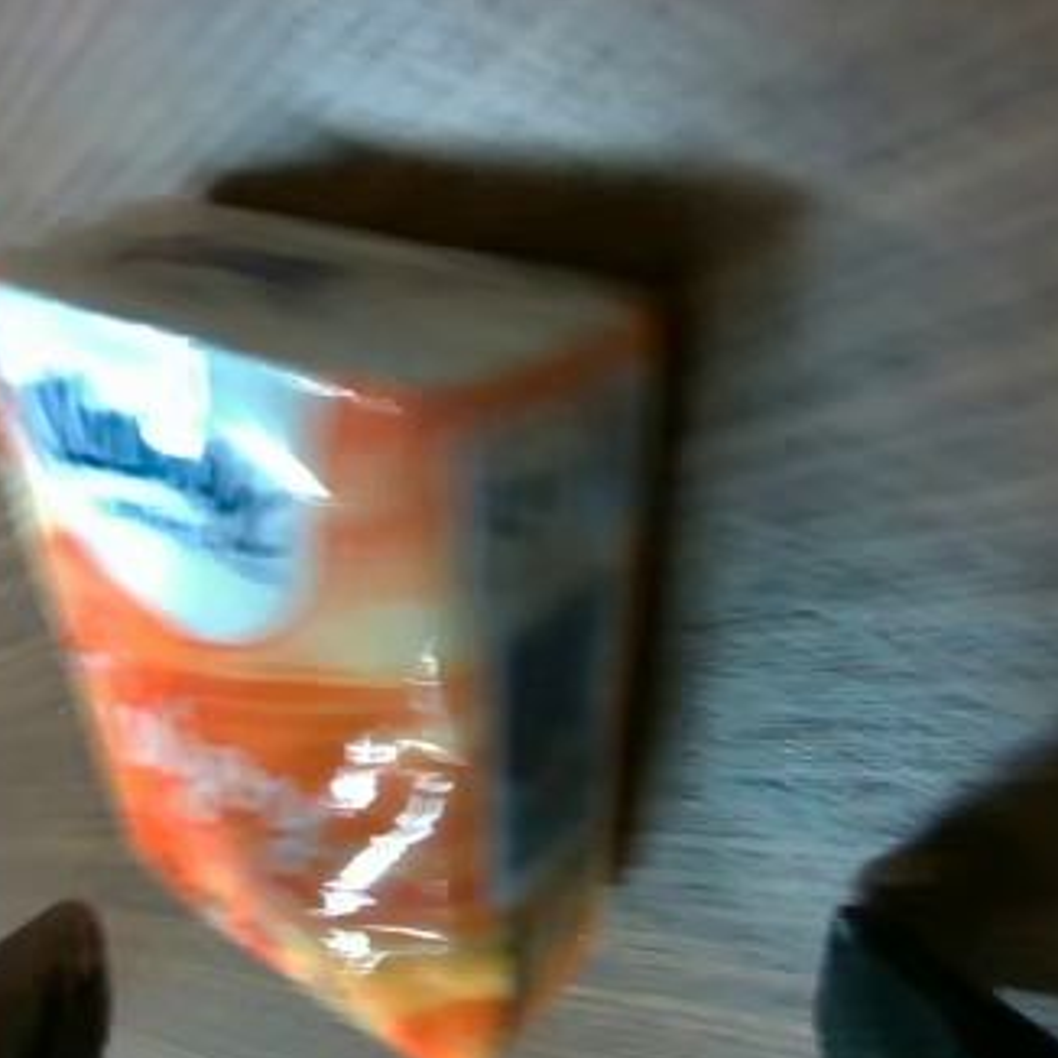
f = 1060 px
The width of the orange packet @ [319, 413] is 2.1 in.
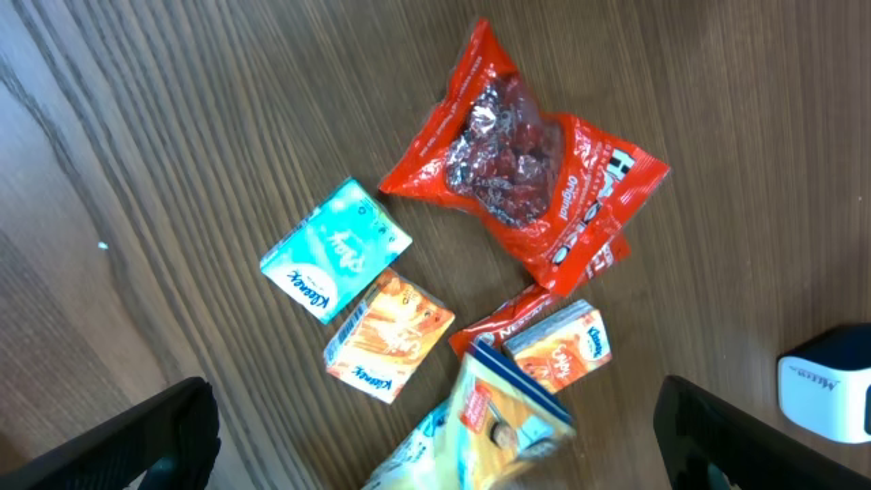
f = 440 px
The width of the packet @ [391, 331] is 2.9 in.
